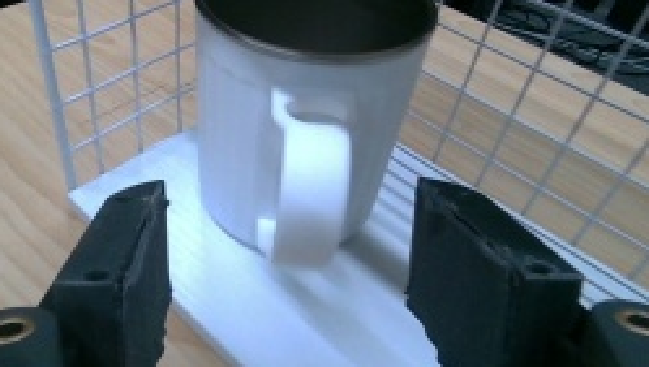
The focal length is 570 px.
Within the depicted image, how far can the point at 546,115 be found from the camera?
39.0 cm

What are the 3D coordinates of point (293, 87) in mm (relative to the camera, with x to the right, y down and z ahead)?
(-10, -31, 180)

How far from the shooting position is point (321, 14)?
24.5 cm

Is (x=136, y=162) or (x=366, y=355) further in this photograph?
(x=136, y=162)

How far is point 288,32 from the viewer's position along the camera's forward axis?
0.814 feet

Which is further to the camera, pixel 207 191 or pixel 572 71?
pixel 572 71

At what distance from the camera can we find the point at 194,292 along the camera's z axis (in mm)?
226

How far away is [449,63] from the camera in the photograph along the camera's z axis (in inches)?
16.48

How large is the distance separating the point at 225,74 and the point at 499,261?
133 millimetres

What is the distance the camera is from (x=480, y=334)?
82 mm

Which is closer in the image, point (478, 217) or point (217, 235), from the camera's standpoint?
point (478, 217)

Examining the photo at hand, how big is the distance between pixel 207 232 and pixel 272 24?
9.6 centimetres

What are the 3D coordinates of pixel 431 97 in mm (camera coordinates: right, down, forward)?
(67, -56, 380)

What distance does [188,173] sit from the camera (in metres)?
0.274

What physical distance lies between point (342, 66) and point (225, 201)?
87mm

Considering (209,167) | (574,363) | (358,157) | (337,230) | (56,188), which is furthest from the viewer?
(56,188)

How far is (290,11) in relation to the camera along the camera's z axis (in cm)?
24.5

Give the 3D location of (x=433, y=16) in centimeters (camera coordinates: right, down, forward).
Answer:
(3.7, -5.8, 20.3)

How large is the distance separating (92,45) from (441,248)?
340 millimetres

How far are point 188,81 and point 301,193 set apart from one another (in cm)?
21.8

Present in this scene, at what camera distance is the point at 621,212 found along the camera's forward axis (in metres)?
0.330

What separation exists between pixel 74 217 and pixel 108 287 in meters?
0.216

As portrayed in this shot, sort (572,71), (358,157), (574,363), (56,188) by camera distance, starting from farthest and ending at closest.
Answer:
(572,71) > (56,188) > (358,157) > (574,363)
